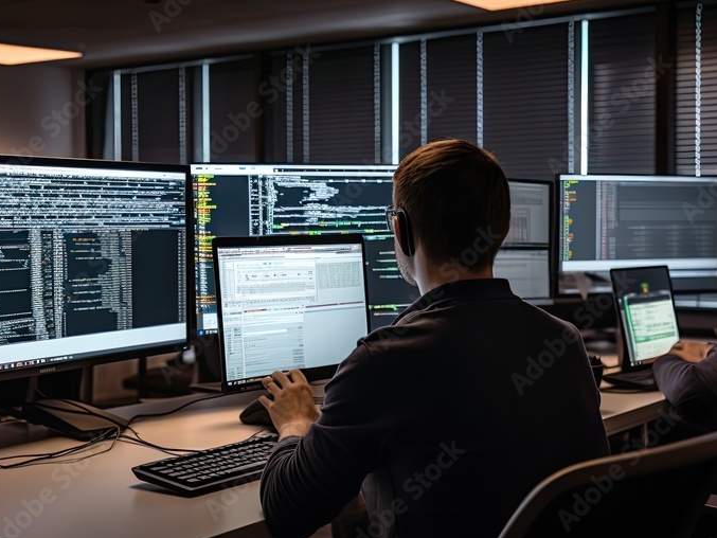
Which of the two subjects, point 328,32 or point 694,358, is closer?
point 694,358

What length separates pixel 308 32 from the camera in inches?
246

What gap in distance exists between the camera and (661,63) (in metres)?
5.27

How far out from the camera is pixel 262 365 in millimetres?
2054

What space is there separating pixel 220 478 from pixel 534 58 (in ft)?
15.5

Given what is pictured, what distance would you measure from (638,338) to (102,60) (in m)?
5.86

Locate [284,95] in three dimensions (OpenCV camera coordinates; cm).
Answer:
(-54, -125, 682)

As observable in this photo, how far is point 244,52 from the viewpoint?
22.9 feet

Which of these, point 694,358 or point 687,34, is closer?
point 694,358

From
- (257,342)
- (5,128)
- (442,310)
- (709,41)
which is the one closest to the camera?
(442,310)

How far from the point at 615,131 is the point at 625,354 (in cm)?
297

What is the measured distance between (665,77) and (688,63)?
138mm

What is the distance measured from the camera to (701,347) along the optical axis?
2755mm

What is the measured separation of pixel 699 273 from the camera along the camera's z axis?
3.60m

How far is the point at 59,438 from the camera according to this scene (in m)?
1.87

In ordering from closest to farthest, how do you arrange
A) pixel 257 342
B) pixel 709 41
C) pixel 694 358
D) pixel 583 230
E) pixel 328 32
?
pixel 257 342 < pixel 694 358 < pixel 583 230 < pixel 709 41 < pixel 328 32

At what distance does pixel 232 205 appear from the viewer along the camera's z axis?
2253 millimetres

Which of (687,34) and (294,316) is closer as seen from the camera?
(294,316)

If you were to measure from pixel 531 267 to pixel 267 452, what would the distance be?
5.20 feet

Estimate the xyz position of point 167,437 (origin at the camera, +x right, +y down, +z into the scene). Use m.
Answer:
(-0.39, 0.34, 1.92)

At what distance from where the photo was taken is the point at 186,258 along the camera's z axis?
7.03 feet

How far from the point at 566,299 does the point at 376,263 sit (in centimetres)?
100

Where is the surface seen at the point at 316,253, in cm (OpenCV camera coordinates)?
(-10, -4, 216)
